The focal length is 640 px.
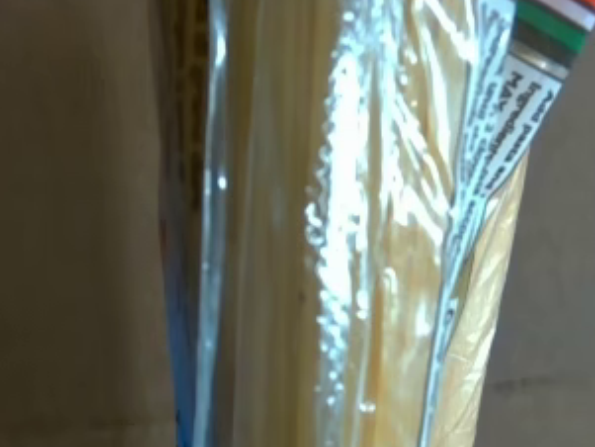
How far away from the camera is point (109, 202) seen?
23.5cm

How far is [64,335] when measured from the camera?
24.1cm

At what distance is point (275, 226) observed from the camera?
5.8 centimetres

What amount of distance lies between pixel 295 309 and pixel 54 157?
0.202m

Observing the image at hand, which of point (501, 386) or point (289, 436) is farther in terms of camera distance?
point (501, 386)

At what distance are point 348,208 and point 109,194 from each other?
0.191 metres

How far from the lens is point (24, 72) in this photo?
23.6 cm

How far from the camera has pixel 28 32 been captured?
235mm

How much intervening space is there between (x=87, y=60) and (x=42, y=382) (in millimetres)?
121

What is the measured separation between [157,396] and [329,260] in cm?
20.1

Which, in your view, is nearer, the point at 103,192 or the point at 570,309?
the point at 570,309

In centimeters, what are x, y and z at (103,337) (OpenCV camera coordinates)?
(-7.2, 4.3, 24.0)

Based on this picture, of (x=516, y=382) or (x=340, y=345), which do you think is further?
(x=516, y=382)

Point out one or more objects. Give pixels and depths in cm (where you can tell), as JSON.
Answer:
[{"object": "packet", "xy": [329, 240], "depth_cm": 5.8}, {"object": "printed label", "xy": [497, 101]}]

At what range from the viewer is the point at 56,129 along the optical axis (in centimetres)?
23.6

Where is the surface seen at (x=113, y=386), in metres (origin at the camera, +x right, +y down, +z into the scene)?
(-0.069, 0.062, 0.242)

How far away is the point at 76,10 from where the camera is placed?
0.232 meters

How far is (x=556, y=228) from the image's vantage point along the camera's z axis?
0.690 ft
